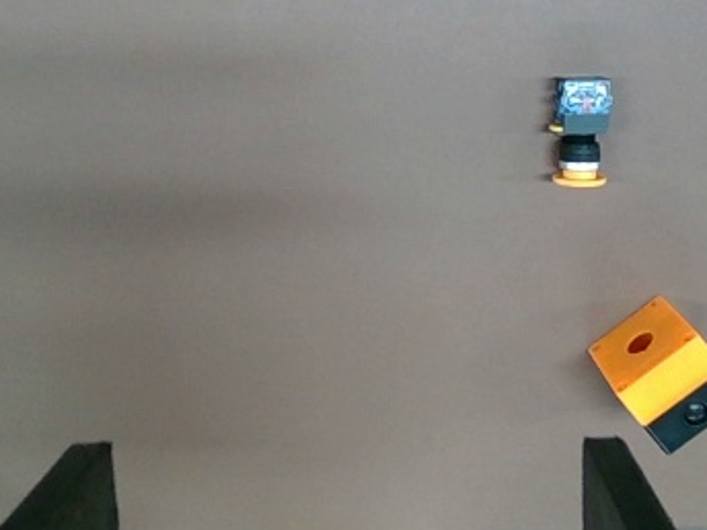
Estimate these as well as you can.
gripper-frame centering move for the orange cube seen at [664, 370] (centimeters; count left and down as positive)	-19.9, 12.9
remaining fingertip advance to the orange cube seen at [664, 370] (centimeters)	37.8
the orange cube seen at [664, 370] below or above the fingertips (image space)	above
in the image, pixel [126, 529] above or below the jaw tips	below
